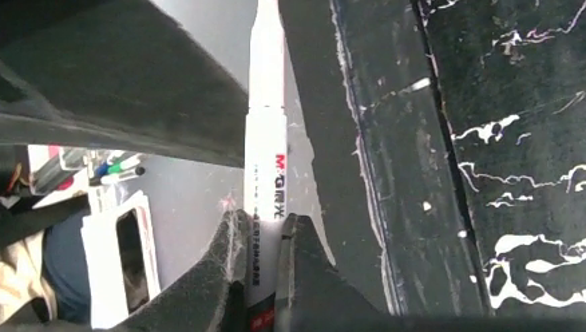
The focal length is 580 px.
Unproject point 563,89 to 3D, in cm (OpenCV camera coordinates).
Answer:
(13.9, -3.9, 29.3)

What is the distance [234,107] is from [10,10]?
0.063m

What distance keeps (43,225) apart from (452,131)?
0.792 m

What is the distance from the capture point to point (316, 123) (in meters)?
0.438

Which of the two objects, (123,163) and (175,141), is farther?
(123,163)

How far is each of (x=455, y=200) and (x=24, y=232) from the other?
0.807 meters

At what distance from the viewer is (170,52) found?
163 mm

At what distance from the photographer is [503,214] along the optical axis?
12.70 inches

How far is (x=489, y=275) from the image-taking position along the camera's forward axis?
332mm

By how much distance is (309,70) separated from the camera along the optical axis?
1.455 ft

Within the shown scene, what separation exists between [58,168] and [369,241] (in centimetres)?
63.1

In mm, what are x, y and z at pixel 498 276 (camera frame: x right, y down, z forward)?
(116, 62, 326)

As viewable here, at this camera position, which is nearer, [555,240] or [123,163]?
[555,240]

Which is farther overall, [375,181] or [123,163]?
[123,163]

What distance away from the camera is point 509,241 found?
32.1cm

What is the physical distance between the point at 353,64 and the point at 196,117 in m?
0.269

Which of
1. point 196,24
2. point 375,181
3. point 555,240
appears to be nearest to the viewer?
point 555,240

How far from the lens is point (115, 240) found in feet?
2.408

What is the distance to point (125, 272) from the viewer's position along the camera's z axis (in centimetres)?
71.5

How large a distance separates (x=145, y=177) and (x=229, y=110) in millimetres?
539

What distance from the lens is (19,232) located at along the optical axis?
944 millimetres

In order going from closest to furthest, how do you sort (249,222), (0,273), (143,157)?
(249,222) → (143,157) → (0,273)

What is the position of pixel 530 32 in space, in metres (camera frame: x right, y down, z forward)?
(0.127, -0.071, 0.306)
